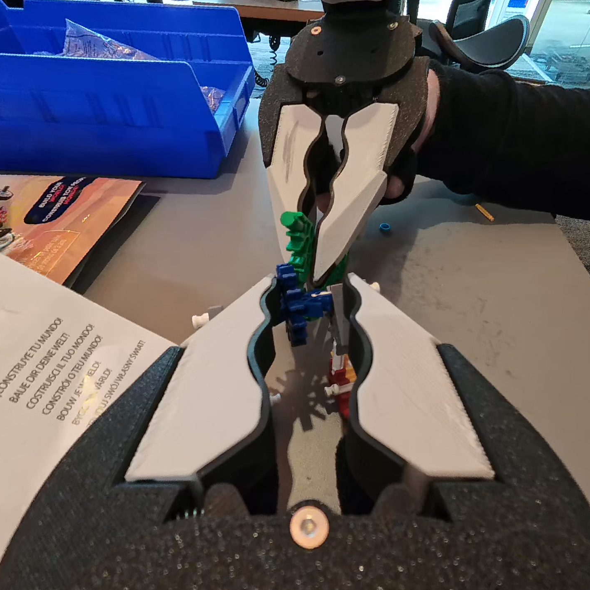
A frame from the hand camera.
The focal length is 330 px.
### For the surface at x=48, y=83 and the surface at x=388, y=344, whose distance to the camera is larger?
the surface at x=48, y=83

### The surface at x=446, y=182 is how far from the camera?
roughly 0.305 metres

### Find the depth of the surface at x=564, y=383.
roughly 0.196 metres

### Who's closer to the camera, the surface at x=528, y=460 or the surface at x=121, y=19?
the surface at x=528, y=460

